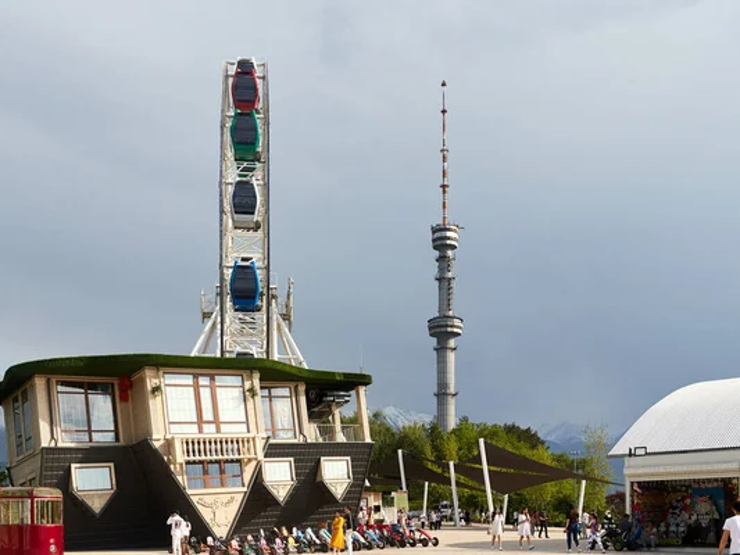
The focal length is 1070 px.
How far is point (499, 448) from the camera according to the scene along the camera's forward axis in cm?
4699

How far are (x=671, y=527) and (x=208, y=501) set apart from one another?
1477cm

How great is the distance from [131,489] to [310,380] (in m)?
7.59

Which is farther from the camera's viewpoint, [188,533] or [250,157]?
[250,157]

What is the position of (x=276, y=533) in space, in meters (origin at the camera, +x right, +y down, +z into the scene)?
(-2.85, 7.84, 32.78)

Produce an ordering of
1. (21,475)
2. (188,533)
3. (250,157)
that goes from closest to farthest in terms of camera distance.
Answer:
(188,533) → (21,475) → (250,157)

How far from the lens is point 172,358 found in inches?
1341

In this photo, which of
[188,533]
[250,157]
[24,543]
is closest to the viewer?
[24,543]

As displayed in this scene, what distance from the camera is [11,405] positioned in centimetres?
3755

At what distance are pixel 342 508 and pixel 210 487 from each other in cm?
588

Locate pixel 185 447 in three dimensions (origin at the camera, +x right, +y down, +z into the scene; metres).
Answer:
(-5.88, 5.42, 34.08)

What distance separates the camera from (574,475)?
150 ft

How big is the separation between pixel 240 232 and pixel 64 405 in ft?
85.7

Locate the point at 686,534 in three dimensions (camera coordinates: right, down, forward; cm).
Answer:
(992, 807, 3376)

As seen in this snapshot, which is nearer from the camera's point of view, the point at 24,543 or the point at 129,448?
the point at 24,543

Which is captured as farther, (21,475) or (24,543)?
(21,475)

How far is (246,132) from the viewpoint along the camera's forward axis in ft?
195

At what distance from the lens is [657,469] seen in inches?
1315

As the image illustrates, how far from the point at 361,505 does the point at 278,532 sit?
21.5 ft

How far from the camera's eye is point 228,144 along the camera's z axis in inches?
2347

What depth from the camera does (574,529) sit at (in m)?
32.8

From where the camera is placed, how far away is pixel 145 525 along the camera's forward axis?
117 ft

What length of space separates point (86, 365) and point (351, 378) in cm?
1018
